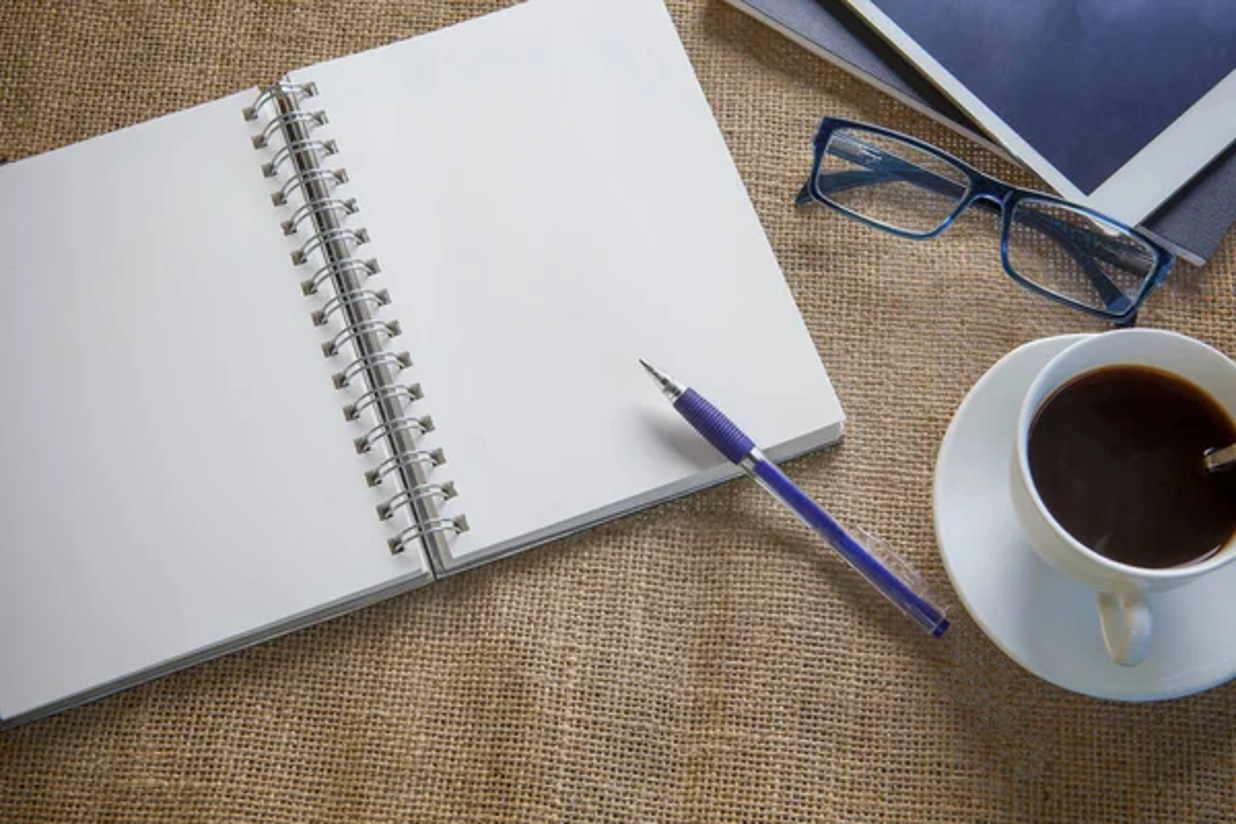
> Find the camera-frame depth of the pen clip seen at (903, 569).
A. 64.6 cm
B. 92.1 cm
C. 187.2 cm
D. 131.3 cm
A. 64.6 cm
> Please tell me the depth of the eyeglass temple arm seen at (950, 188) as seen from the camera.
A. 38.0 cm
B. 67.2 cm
B. 67.2 cm
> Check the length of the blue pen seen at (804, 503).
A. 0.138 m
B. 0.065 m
A. 0.138 m
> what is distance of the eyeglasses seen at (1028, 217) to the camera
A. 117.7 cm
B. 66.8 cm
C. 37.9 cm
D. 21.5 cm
B. 66.8 cm
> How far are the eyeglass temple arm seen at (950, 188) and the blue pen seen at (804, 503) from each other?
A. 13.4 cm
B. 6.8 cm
A. 13.4 cm
